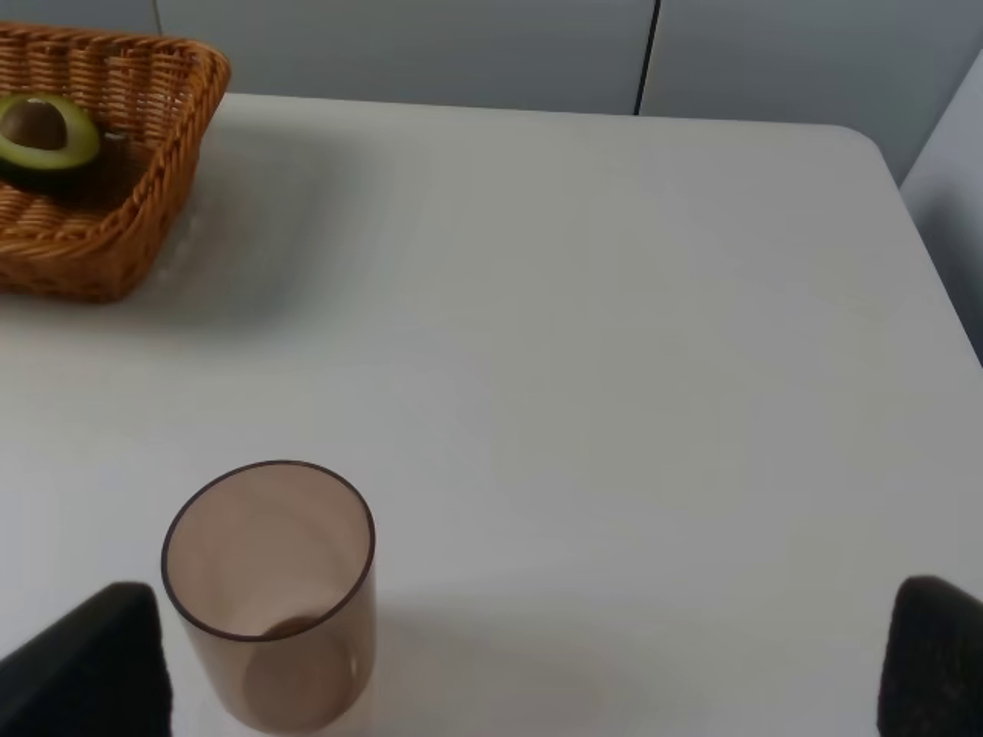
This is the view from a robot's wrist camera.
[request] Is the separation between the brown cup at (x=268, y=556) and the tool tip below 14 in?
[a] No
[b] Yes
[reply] [b]
